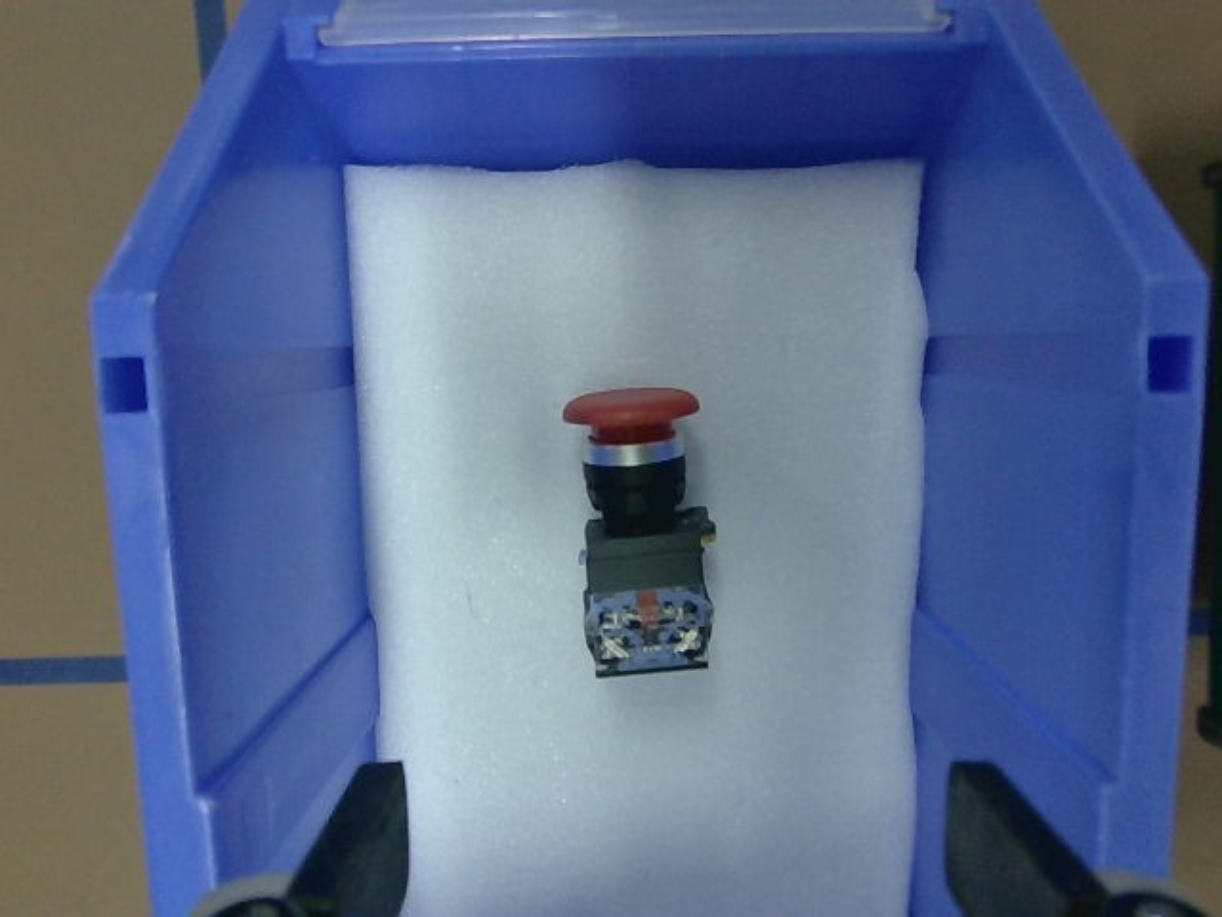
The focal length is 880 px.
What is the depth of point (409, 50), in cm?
21.4
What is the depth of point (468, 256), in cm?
25.6
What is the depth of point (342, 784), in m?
0.24
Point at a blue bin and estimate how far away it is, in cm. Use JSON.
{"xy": [222, 247], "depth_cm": 18.7}
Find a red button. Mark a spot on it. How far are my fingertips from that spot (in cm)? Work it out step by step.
Where the fingertips would meet: at (684, 779), depth ≈ 16.0 cm
Red button: at (625, 415), depth ≈ 23.9 cm
Forward = object depth − fingertip depth = 23.9 − 16.0 = 7.9 cm
Right of the fingertips ≈ -1.0 cm
Down from the fingertips ≈ -7.0 cm
Total distance = √(forward² + right² + down²) = √(7.9² + (-1.0)² + (-7.0)²) = 10.6 cm
